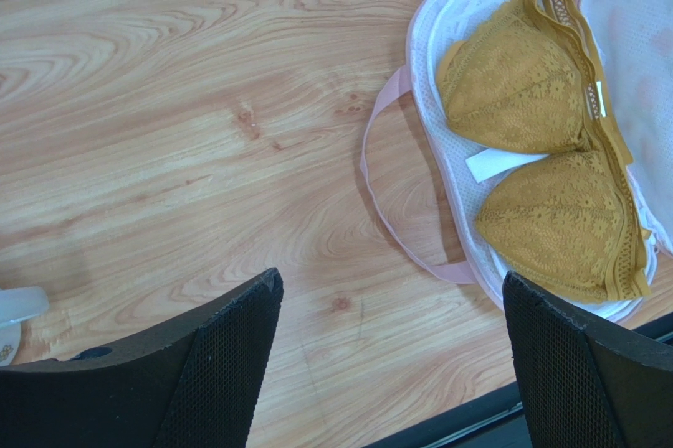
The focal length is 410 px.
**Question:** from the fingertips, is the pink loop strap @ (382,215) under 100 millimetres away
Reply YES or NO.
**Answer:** NO

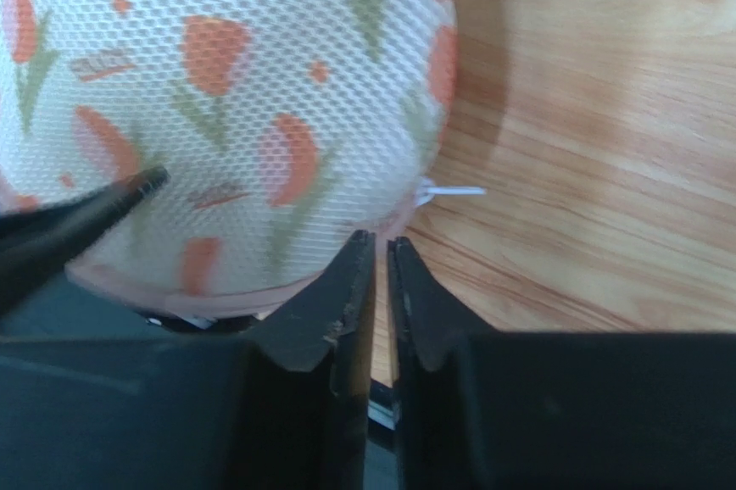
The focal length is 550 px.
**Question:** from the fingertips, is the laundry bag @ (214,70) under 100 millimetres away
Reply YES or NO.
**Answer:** YES

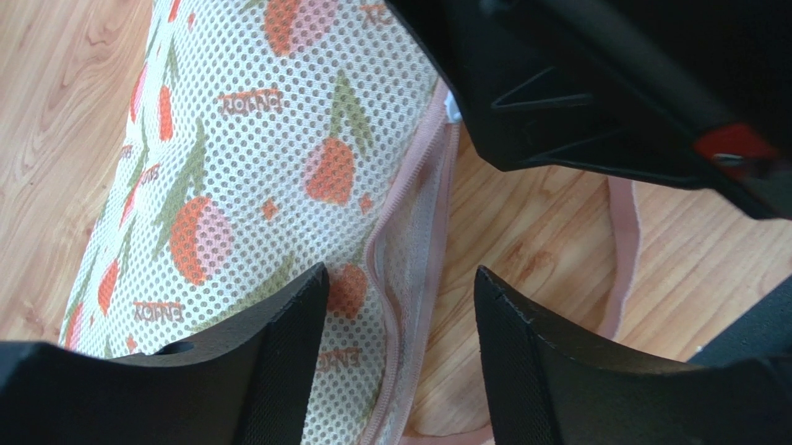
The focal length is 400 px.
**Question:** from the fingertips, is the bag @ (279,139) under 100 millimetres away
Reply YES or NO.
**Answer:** YES

